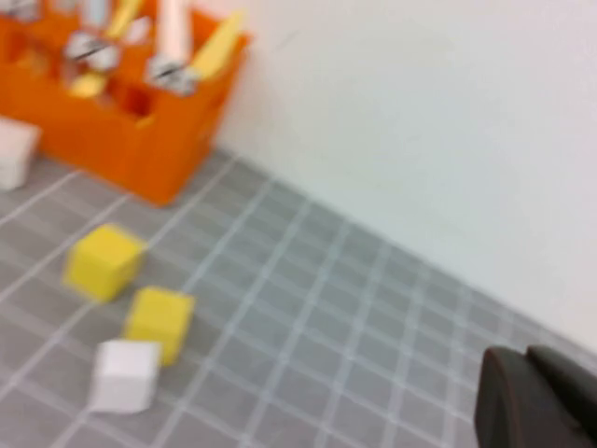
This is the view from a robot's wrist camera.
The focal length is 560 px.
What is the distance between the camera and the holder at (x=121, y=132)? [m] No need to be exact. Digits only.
0.48
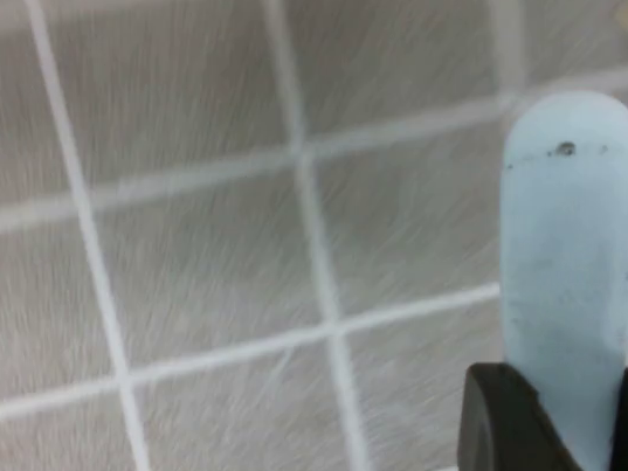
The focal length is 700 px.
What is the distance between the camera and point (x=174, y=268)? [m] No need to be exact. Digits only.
0.16
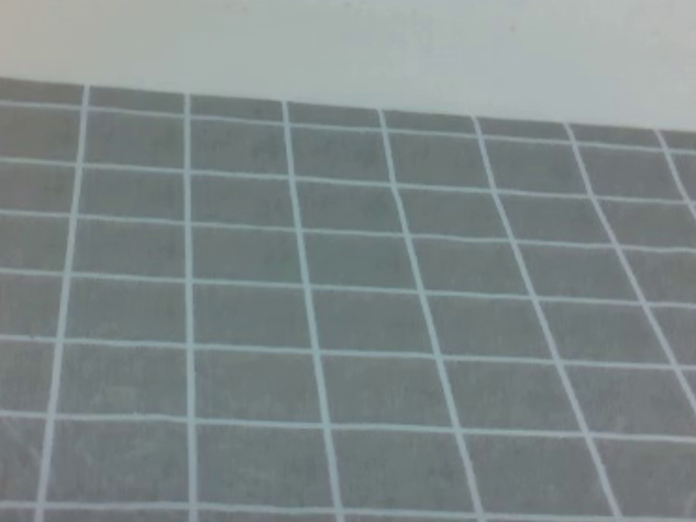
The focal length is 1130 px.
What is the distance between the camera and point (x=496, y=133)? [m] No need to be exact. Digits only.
0.60
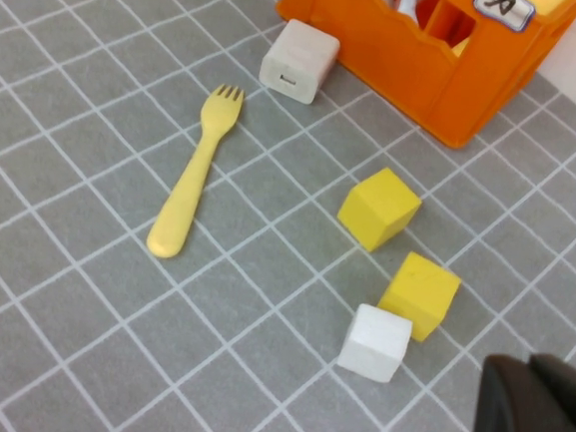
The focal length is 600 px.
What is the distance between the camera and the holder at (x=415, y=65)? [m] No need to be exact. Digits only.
0.46
